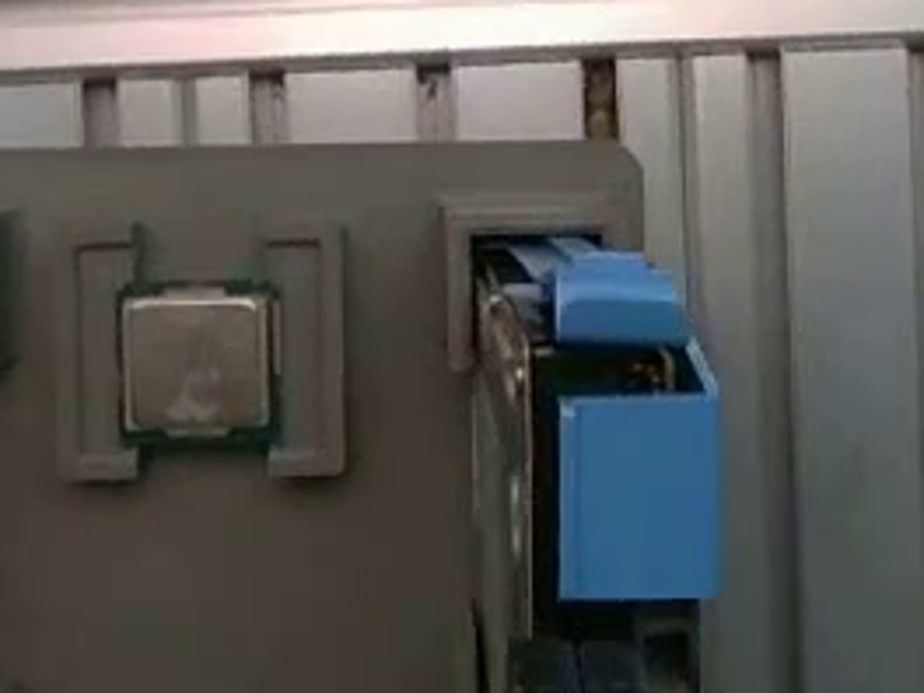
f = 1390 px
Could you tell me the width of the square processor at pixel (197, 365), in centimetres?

Around 3.6 cm

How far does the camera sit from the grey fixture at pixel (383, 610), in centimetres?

Around 32.7 cm

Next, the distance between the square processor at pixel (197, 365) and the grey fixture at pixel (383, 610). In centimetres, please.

Around 7.4 cm

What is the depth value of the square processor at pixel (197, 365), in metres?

Around 0.312 m

